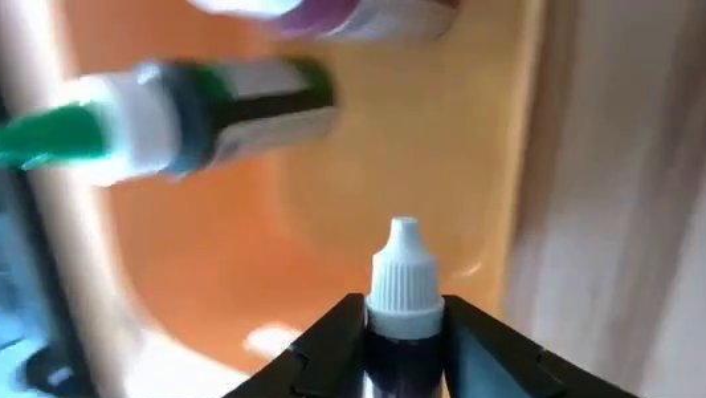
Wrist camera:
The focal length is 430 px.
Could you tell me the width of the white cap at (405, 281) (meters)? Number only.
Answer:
0.014
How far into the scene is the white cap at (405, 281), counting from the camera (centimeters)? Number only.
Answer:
8.9
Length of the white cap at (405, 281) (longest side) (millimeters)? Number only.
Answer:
26
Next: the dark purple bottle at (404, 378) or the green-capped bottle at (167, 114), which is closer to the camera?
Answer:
dark purple bottle
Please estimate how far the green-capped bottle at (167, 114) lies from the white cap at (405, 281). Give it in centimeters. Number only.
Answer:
8.0
